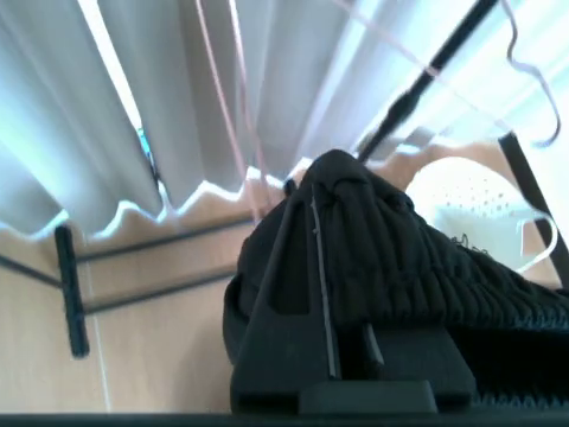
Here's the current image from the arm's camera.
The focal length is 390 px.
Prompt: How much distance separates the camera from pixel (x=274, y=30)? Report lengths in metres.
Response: I'd say 0.735 metres.

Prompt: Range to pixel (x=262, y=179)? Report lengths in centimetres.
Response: Approximately 137.7 centimetres.

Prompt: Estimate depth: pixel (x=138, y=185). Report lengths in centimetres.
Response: Looks like 108.2 centimetres.

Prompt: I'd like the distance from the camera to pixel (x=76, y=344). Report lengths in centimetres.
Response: It's roughly 110.6 centimetres from the lens.

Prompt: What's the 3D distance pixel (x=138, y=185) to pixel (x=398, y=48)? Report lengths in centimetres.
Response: Close to 75.1 centimetres.

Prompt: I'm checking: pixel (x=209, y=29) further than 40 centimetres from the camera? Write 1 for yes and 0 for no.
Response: 1

